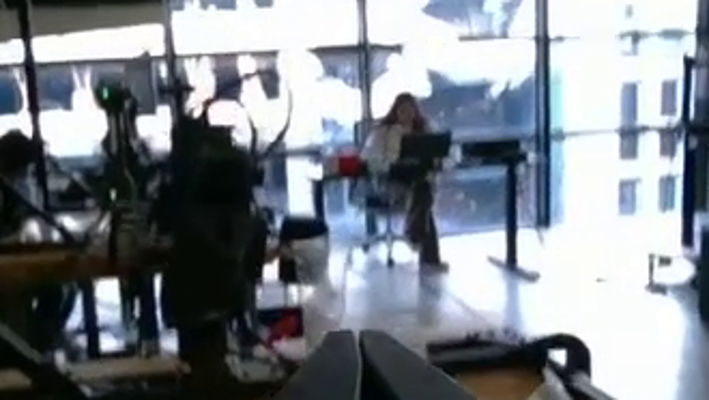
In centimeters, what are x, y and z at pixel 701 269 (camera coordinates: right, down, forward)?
(165.6, 34.0, 345.5)

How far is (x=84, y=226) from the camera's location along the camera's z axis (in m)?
1.947

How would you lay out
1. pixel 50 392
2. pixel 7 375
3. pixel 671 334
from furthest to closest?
pixel 671 334 > pixel 7 375 > pixel 50 392

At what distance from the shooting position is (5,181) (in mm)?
1888

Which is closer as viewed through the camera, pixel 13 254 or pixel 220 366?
pixel 220 366

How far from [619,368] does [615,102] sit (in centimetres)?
271.2

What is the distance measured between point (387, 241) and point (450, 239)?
58.0cm

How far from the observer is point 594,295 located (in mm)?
3902

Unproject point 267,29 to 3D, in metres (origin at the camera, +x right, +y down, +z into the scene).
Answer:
(-0.566, -1.088, 4.526)

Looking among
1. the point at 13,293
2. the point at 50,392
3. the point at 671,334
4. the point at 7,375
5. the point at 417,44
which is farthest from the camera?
the point at 417,44

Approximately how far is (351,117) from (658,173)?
2.233 metres

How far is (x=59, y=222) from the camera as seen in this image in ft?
6.344

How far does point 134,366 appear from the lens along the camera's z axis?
2.608ft

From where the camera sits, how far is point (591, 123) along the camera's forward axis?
16.618 ft

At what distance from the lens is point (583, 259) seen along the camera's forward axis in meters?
4.334

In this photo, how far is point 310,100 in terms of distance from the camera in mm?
4620

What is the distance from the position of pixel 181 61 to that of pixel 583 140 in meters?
2.785

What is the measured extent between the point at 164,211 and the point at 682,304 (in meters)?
3.620

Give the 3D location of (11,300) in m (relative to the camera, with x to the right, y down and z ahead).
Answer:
(-0.847, 0.246, 1.653)

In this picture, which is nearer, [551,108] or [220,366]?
[220,366]

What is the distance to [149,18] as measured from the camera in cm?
434.1

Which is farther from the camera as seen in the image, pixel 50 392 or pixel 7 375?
pixel 7 375

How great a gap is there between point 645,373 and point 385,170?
1.899 metres
